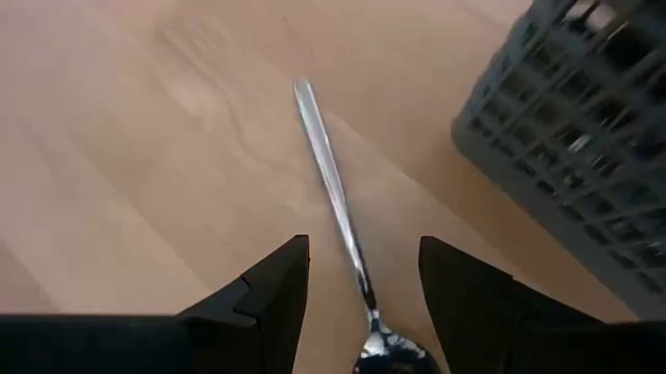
What two moves in the plane normal to the approach direction would put the TCP in line with the utensil handle near (308, 109)? Tell me briefly.
Approximately 23 mm to the left and 34 mm up.
Please say distance from gripper finger tip until the spoon near (391, 354). Answer in a sentence.
Distance is 52 mm.
camera to the utensil handle near (308, 109) distance pls
Answer in a sentence.
It's roughly 162 mm from the lens.
